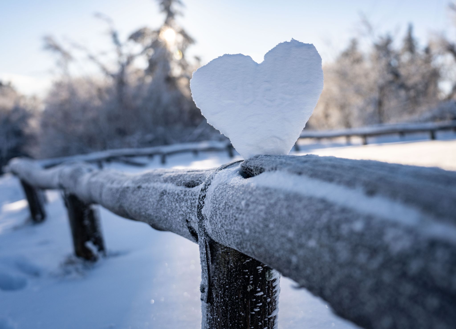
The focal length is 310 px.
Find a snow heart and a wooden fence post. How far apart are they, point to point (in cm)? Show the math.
Snow heart: pixel (260, 96), depth ≈ 51.9 cm
Wooden fence post: pixel (240, 291), depth ≈ 53.0 cm
Difference in the image plane ≈ 33.4 cm
Depth difference = 53.0 − 51.9 = 1.1 cm
Total distance = √(difference in the image plane² + depth difference²) = √(33.4² + 1.1²) = 33.4 cm
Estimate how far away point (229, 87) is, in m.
0.522
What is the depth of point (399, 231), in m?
0.375
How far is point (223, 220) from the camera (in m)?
0.480
